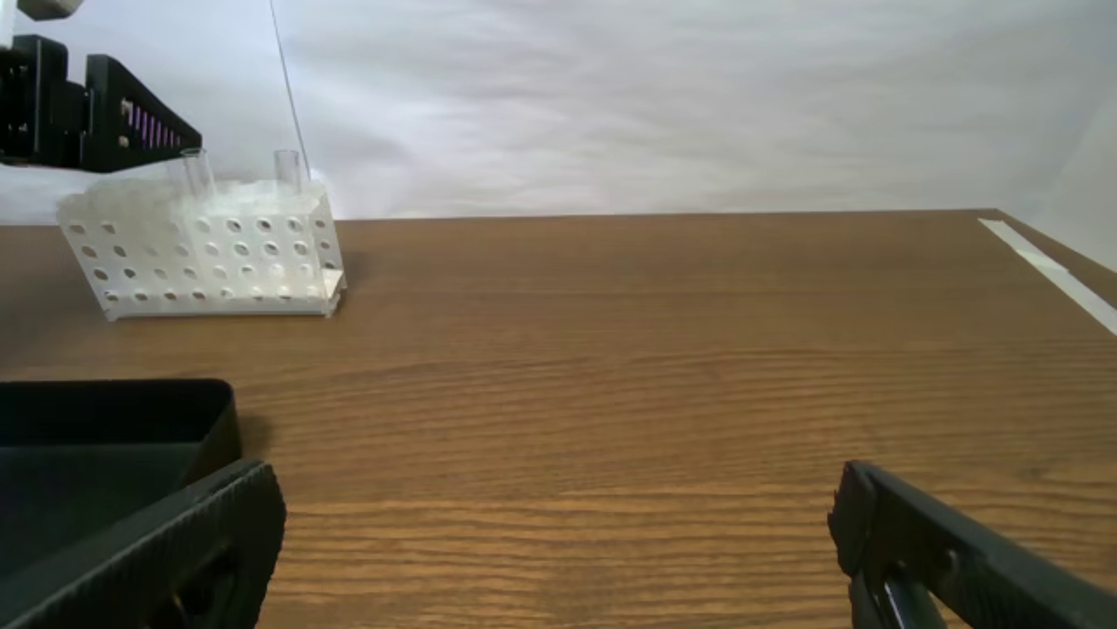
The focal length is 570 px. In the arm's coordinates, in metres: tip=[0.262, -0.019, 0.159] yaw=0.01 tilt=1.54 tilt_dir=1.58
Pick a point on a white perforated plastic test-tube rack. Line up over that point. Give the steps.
White perforated plastic test-tube rack: pixel (234, 254)
Spot straight below the gripper: below the picture
Error right in the picture: about -0.250 m
Error up in the picture: about 0.325 m
Picture right, in the arm's axes = (cos(yaw), sin(yaw)) = (cos(0.01), sin(0.01)) = (1.000, 0.010)
Picture up, in the arm's axes = (-sin(yaw), cos(yaw)) = (-0.010, 1.000)
Move = error right * picture right + error up * picture up = -0.250 * (1.000, 0.010) + 0.325 * (-0.010, 1.000) = (-0.253, 0.323) m
Goal = tip + move = (0.262, -0.019) + (-0.253, 0.323) = (0.009, 0.304) m
Distance to move = sqrt((-0.253)^2 + 0.323^2) = 0.410 m
Lined up already (within 0.02 m)? 0.410 >= 0.02, so no
